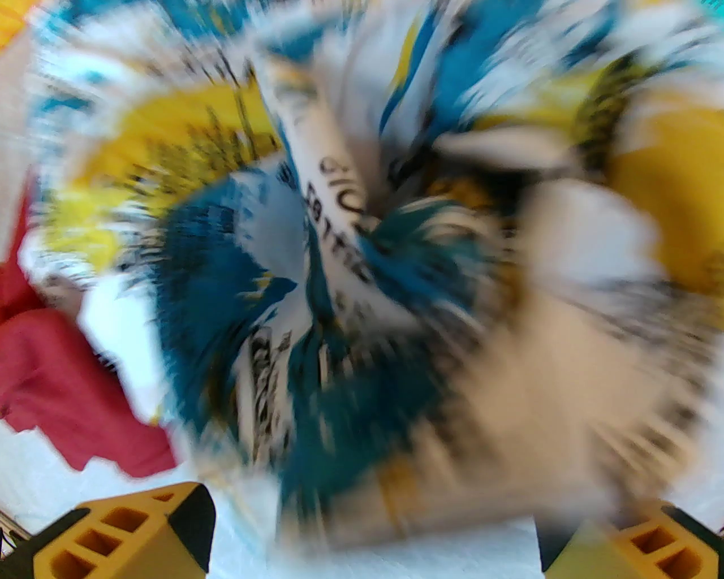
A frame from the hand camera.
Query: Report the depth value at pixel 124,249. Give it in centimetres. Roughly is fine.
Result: 12
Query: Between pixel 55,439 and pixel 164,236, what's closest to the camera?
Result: pixel 164,236
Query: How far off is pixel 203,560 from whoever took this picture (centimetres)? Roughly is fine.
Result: 8
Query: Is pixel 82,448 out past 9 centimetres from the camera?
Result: yes
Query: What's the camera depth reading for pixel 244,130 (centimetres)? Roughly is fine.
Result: 13
